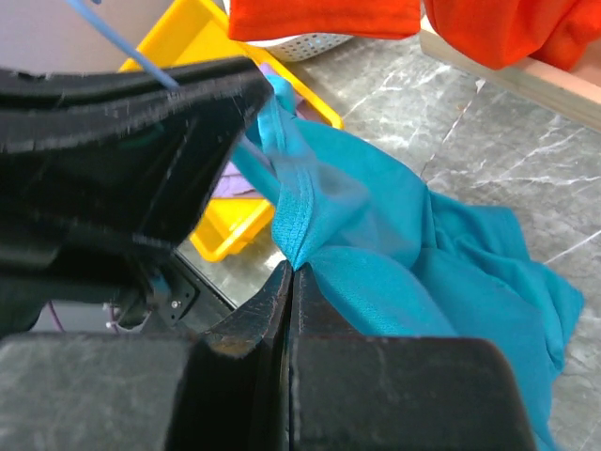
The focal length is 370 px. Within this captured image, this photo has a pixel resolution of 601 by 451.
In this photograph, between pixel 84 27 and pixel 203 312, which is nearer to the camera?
pixel 203 312

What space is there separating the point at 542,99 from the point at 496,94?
2.00 inches

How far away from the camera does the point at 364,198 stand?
19.0 centimetres

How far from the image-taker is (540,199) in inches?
15.80

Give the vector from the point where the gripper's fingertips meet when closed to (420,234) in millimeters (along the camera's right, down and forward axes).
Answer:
(124, -7, 241)

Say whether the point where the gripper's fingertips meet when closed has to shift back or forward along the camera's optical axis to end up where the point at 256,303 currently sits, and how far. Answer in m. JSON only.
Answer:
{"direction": "back", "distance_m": 0.051}

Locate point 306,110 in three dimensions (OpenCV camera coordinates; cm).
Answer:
(-0.1, -14.1, 45.9)

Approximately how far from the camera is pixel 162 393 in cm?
3.1

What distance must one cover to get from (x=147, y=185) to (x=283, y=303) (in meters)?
0.076

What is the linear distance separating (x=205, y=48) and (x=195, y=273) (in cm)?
37.2

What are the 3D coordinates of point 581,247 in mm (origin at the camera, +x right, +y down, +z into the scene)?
(286, 25, 380)

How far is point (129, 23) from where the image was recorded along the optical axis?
2.072 feet

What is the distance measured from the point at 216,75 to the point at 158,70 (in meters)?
0.021

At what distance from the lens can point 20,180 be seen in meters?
0.107

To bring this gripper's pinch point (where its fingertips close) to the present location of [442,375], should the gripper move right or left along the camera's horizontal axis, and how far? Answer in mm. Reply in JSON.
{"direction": "right", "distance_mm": 17}

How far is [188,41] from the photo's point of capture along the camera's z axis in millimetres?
620

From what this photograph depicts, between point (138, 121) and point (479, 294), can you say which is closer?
point (138, 121)

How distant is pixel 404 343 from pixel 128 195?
130mm

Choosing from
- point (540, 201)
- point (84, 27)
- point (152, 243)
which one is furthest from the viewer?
point (84, 27)

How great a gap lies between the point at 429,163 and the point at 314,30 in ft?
0.855

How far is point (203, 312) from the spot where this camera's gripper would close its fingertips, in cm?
42.6

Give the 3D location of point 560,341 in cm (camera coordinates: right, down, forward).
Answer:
(24.0, 11.2, 34.7)

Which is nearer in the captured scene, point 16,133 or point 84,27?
point 16,133

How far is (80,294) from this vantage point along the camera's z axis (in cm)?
12.6

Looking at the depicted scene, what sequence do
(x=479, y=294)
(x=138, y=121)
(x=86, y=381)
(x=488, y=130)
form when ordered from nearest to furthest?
(x=86, y=381)
(x=138, y=121)
(x=479, y=294)
(x=488, y=130)

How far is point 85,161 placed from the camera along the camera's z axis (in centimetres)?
11.9

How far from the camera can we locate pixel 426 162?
45.3 centimetres
